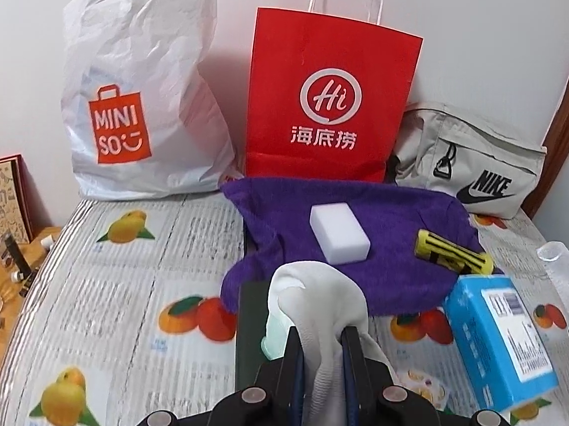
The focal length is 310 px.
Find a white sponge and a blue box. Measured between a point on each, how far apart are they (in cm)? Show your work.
White sponge: at (339, 233), depth ~ 36.1 cm
Blue box: at (501, 341), depth ~ 26.5 cm
Difference across the image ~ 19.7 cm
Depth difference = 36.1 - 26.5 = 9.6 cm
Distance = sqrt(difference across the image**2 + depth difference**2) = sqrt(19.7**2 + 9.6**2) = 21.9 cm
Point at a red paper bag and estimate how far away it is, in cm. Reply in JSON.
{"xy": [331, 96], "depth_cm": 38.3}
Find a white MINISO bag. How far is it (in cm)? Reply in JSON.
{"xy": [141, 100], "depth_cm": 26.8}
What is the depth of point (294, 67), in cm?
34.9
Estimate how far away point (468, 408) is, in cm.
26.7
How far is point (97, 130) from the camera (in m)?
0.286
